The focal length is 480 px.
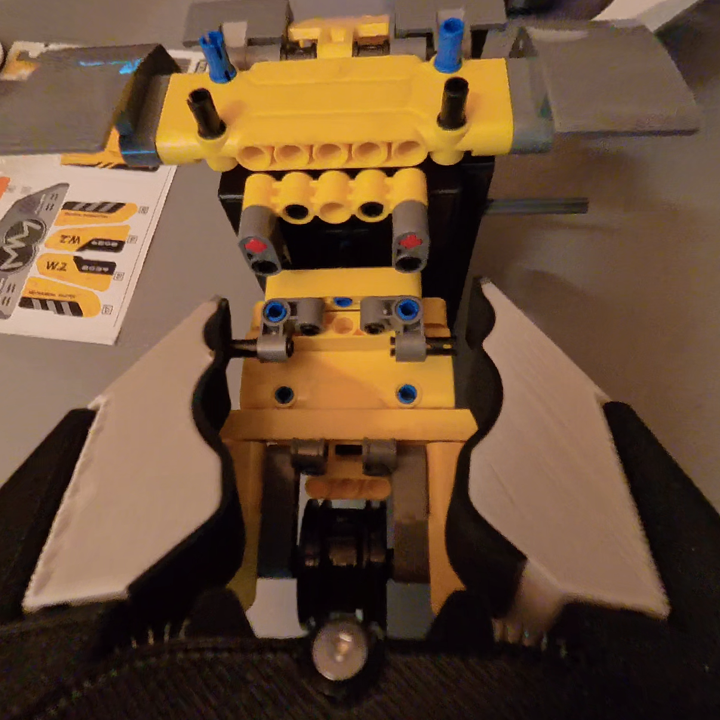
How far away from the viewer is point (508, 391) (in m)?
0.095

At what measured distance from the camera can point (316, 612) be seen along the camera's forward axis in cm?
11.1

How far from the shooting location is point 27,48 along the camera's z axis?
283 mm

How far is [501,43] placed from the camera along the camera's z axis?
0.114 meters

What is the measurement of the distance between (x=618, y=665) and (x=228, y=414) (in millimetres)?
87

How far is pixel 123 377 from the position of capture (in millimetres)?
98

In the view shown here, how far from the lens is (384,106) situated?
0.322ft

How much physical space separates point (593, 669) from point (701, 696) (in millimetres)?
11

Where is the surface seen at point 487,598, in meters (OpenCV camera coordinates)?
(0.018, 0.035, 0.072)

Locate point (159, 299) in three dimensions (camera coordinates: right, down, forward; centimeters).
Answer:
(-9.3, -2.8, 21.8)

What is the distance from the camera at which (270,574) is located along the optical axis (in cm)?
10.9

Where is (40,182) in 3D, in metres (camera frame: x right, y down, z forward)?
(-0.167, -0.093, 0.244)

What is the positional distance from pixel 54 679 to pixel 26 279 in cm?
22.2

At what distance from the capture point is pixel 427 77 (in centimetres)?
10.0

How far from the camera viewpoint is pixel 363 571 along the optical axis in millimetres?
109
